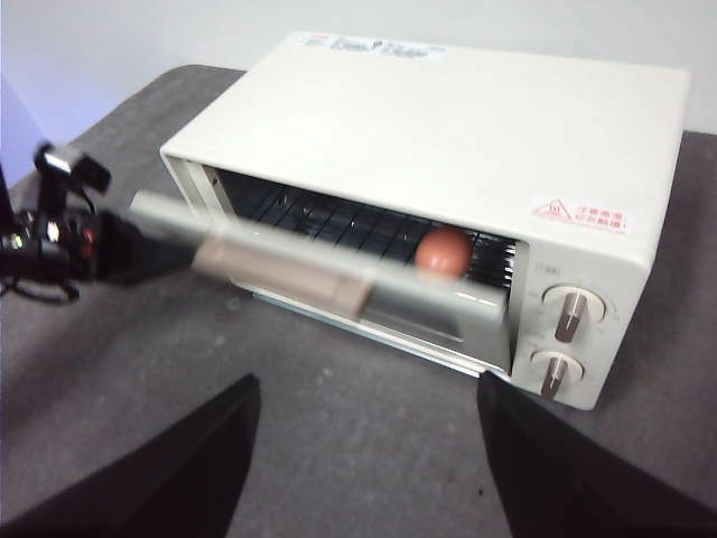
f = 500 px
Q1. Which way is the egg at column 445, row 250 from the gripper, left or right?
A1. right

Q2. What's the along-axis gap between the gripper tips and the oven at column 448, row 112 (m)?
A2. 0.290 m

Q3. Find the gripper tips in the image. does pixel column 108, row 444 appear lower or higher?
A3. lower

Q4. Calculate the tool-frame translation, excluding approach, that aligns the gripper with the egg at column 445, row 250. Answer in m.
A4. right by 0.063 m, down by 0.064 m

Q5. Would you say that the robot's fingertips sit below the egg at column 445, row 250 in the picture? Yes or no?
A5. yes

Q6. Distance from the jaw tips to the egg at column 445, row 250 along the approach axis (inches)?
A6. 11.2 in

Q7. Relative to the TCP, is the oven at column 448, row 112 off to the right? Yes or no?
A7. yes

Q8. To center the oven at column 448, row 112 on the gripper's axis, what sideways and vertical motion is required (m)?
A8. right by 0.060 m, up by 0.043 m

